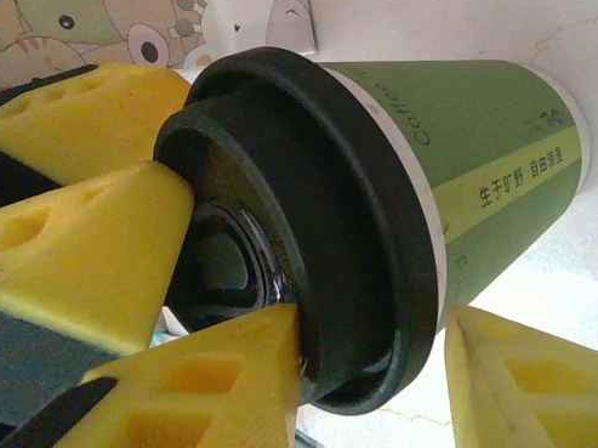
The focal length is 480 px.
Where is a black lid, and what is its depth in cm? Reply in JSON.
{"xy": [295, 174], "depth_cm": 8.2}
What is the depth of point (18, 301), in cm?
8.5
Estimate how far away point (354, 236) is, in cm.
8.3
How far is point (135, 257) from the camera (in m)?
0.099
